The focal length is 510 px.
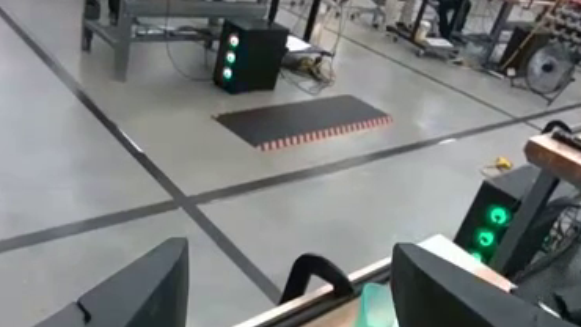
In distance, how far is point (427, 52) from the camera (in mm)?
6581

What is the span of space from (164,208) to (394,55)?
14.894 feet

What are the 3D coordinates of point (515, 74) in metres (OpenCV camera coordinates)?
(2.677, -1.056, 6.322)

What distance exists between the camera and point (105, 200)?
2.316 metres

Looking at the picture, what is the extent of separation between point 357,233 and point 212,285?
3.059ft

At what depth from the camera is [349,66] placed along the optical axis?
540.1 centimetres

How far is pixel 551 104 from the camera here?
19.407 ft

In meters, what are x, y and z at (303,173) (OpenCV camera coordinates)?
(0.073, 0.063, 3.081)

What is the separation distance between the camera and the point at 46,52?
371.9 cm

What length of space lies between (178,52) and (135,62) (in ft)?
1.523

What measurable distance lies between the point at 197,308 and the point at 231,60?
2.348 meters

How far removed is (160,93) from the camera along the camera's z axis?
3.580 metres

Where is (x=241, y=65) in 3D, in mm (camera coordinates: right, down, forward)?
(-382, -739, 3856)

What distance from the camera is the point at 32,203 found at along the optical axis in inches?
84.39

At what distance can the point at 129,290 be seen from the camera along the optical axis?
7.8 cm

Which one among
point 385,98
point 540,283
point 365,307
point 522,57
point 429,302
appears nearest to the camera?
point 429,302

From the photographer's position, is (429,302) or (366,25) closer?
(429,302)

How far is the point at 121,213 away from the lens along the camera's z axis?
2.264 m

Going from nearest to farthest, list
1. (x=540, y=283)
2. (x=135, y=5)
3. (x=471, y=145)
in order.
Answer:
(x=540, y=283)
(x=135, y=5)
(x=471, y=145)

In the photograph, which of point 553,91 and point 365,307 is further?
point 553,91

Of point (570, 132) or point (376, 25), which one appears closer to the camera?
point (570, 132)

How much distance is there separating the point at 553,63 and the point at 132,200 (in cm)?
533.2

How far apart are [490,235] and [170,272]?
243.9cm
